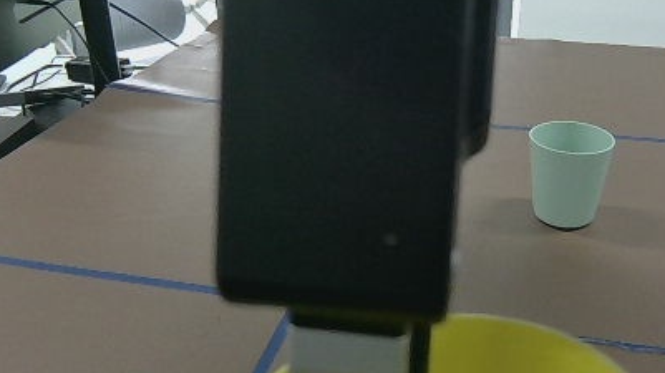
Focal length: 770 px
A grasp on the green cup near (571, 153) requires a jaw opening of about 2.7 inches.
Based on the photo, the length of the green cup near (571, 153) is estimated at 4.1 inches.
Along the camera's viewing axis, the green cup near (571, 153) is 27.1 inches out.
